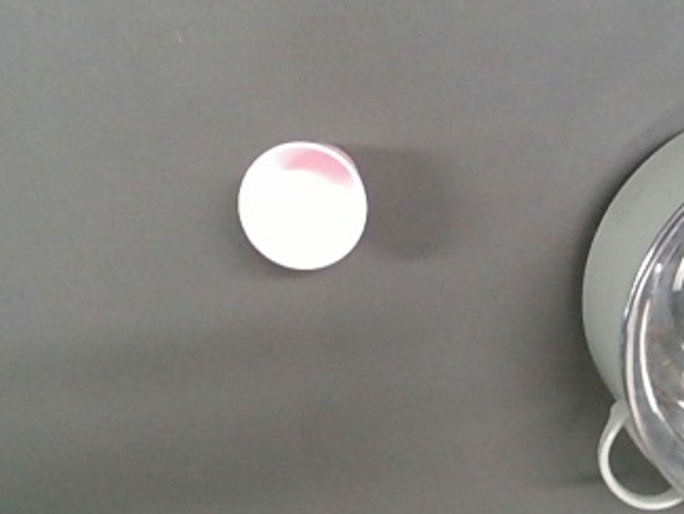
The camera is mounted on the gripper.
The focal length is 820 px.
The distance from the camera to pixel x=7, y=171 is 593 mm.
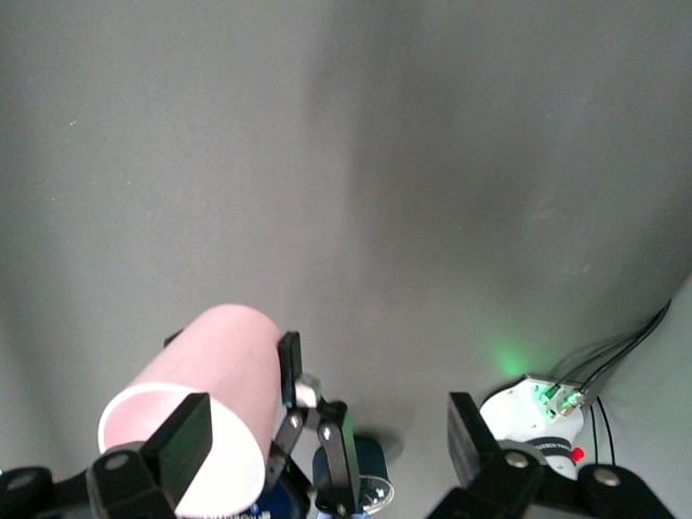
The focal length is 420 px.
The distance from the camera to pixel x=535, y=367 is 784 mm.
